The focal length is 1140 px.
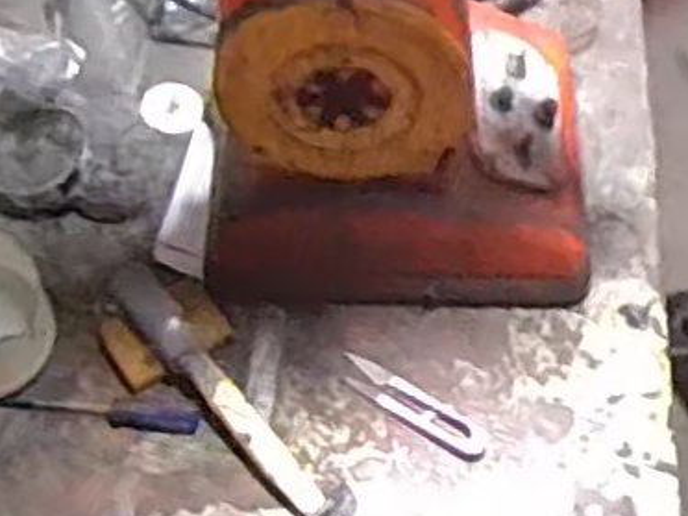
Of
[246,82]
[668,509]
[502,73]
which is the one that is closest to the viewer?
[246,82]

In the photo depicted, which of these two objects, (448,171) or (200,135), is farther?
(200,135)

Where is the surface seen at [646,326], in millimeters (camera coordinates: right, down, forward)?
(190, 43, 712)

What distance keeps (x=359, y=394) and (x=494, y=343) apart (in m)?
0.091

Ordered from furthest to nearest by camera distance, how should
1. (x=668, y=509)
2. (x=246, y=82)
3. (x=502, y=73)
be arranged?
(x=502, y=73), (x=668, y=509), (x=246, y=82)

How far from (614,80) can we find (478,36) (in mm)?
135

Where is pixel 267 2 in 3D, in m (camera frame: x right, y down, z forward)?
(-0.038, -0.125, 0.573)

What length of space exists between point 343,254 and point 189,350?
0.112m

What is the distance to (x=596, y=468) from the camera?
0.665m

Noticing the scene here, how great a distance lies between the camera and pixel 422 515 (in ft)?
2.117

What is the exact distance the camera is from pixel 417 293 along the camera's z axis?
0.728m

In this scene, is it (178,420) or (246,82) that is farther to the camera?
(178,420)

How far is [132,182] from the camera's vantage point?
2.486 ft

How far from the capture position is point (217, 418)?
65.9cm

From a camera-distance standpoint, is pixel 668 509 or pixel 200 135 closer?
pixel 668 509

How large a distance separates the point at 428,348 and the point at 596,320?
0.353 ft

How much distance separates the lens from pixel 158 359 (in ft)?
2.240

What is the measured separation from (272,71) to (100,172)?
0.213 metres

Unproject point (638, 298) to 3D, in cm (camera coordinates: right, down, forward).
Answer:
(18.6, 2.6, 71.7)

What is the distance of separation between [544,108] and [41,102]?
325mm

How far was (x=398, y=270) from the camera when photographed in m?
0.718

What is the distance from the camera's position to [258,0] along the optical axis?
0.571m

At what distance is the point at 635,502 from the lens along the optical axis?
65.2 centimetres
